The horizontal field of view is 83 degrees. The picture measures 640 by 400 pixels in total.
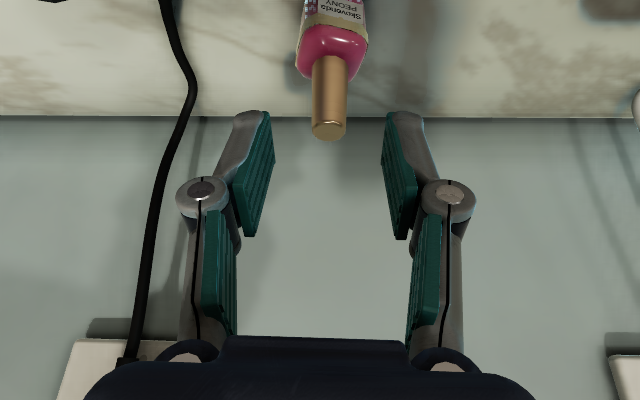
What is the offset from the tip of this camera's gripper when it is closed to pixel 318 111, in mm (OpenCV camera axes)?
(-3, -22, 17)

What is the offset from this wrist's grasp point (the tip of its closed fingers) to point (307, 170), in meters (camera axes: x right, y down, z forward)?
(-0.011, -0.005, 0.118)

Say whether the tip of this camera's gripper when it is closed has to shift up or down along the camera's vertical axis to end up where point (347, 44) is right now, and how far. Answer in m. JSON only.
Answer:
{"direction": "up", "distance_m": 0.055}

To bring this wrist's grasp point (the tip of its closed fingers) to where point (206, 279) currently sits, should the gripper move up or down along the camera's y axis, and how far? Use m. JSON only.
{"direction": "down", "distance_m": 0.034}

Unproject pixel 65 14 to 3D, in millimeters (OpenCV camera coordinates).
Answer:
(-140, -102, 198)

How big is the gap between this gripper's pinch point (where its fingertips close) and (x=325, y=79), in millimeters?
44

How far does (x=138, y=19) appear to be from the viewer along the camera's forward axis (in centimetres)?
19.9

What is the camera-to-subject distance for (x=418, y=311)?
0.079 m

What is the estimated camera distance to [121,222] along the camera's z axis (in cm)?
24.0

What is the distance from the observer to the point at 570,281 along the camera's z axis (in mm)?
213

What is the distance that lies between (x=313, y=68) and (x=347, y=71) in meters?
0.016

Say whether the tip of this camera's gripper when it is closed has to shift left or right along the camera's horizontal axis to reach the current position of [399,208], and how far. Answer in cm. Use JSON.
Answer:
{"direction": "right", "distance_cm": 2.2}

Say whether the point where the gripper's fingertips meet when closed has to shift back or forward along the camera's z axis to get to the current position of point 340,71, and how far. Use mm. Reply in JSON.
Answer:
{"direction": "forward", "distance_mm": 26}

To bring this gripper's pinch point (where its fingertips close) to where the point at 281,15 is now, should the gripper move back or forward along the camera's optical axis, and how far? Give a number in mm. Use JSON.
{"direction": "forward", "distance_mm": 59}

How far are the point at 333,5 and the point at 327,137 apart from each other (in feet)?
0.210

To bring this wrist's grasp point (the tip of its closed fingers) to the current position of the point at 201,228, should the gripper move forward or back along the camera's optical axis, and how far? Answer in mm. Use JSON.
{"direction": "back", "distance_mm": 41}

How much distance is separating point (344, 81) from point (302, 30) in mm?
33

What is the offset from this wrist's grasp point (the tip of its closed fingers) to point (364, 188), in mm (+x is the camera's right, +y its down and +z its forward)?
(28, 8, 110)

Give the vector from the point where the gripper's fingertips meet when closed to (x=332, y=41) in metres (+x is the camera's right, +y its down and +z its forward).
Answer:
(0.003, -0.056, 0.027)

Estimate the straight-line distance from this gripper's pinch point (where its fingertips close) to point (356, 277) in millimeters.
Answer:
106
